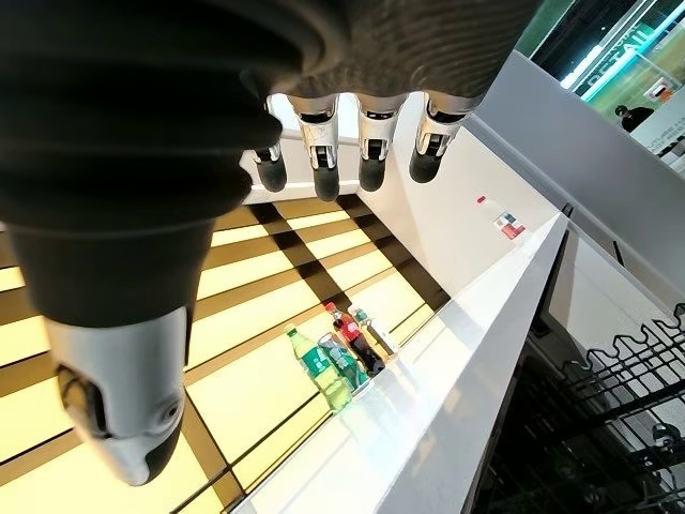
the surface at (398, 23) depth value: 7 cm
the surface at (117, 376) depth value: 7 cm
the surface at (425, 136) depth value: 15 cm
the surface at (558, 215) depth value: 97 cm
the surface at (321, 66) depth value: 8 cm
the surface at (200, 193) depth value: 6 cm
